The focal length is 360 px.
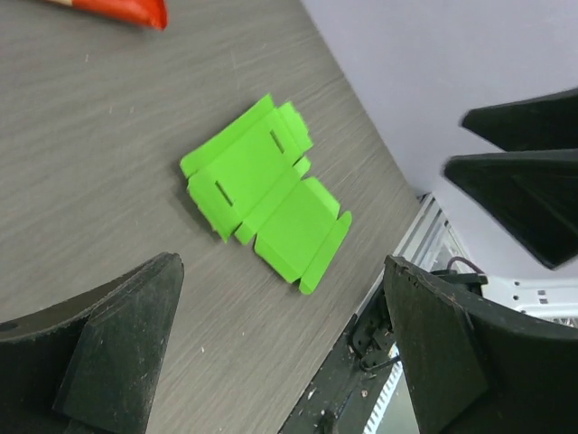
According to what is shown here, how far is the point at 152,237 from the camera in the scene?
0.35m

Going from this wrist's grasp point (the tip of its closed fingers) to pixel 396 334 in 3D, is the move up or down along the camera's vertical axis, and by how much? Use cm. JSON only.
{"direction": "down", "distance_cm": 2.5}

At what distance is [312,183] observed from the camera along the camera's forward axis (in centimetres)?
51.1

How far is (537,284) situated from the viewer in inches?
16.86

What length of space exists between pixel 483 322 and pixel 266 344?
1.163ft

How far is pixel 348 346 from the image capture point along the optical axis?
1.581 ft

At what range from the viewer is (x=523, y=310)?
16.35 inches

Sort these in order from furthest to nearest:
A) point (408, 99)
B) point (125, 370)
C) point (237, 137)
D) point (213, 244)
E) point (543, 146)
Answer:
point (408, 99), point (237, 137), point (213, 244), point (543, 146), point (125, 370)

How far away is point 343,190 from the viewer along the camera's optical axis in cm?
56.4

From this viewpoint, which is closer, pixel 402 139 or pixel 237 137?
pixel 237 137

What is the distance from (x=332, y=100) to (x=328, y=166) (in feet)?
0.44

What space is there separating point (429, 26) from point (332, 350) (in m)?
0.53

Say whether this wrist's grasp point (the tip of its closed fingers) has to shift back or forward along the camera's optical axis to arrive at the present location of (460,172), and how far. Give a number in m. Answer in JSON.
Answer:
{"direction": "forward", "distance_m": 0.054}

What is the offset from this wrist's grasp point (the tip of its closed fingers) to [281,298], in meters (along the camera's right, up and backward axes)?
(-0.007, -0.079, -0.283)

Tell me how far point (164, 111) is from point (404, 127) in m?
0.47

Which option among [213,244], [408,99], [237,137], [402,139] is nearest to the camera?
[213,244]

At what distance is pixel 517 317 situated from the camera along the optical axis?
81mm

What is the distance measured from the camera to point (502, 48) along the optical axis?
53.9 cm

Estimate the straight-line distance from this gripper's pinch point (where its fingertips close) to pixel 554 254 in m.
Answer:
0.16

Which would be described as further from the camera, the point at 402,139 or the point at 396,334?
the point at 402,139

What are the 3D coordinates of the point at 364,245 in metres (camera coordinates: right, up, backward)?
(0.118, -0.042, -0.562)

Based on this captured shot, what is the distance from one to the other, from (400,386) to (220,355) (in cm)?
30.8

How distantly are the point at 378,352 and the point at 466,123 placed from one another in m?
0.35

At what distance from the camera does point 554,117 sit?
247 mm

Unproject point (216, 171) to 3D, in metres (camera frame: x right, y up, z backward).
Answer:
(-0.084, 0.054, -0.404)

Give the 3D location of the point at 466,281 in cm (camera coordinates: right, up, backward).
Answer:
(21.8, -7.7, -43.5)

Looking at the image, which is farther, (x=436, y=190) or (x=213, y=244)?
(x=436, y=190)
